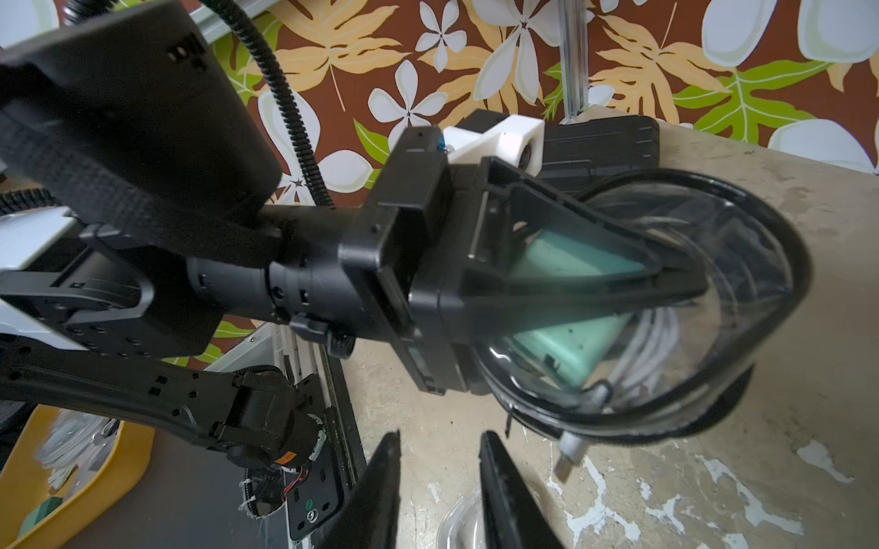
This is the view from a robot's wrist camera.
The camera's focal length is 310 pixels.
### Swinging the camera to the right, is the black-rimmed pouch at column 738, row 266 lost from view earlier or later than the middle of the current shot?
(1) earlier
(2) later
2

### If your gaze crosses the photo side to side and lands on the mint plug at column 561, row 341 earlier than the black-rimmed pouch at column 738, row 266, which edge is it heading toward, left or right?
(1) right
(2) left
1

